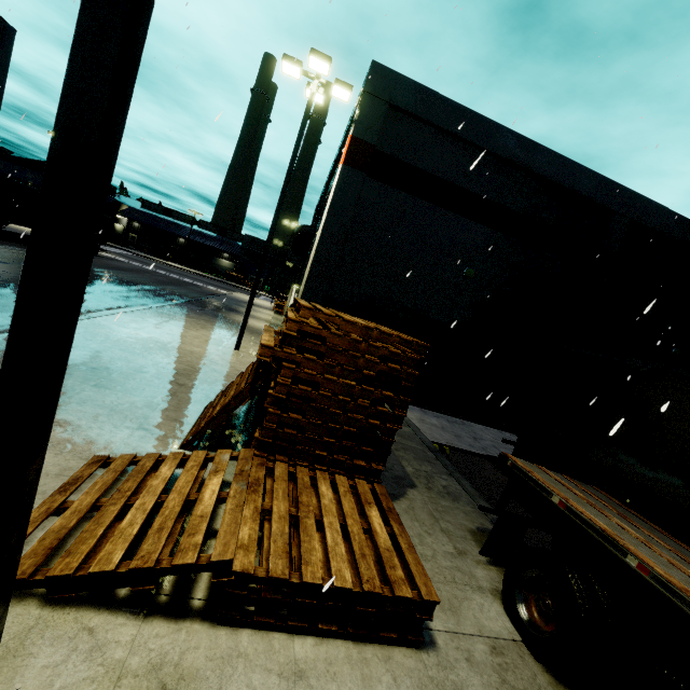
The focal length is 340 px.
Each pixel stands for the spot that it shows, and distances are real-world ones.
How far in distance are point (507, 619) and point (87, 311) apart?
47.9ft

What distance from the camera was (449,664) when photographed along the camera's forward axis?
3.25 m

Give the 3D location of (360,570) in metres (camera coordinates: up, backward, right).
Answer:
(-2.15, -3.29, 0.15)

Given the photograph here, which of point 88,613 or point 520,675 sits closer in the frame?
point 88,613

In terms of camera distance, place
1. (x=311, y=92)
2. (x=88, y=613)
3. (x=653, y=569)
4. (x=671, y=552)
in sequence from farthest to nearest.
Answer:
(x=311, y=92)
(x=671, y=552)
(x=653, y=569)
(x=88, y=613)

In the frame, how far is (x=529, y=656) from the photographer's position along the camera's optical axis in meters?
3.65

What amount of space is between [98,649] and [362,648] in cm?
211

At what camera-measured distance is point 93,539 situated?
9.67ft

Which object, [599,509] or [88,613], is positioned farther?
[599,509]

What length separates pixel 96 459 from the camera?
423 centimetres

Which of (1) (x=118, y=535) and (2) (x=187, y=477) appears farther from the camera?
(2) (x=187, y=477)

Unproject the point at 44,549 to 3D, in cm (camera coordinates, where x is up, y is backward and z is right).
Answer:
(-167, -282, -246)

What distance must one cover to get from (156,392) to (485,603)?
21.4 ft

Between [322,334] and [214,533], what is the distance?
8.73 feet

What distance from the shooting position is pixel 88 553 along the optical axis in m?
2.84

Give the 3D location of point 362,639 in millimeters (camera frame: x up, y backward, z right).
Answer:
(-2721, -3184, 164)

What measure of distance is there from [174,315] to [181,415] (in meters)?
10.5

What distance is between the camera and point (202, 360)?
33.1 feet

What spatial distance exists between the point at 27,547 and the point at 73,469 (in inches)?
48.1

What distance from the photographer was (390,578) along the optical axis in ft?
10.9

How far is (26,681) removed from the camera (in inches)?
85.7

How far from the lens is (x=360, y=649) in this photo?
3.12 m

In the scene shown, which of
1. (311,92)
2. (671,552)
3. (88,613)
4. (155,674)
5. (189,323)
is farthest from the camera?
(189,323)
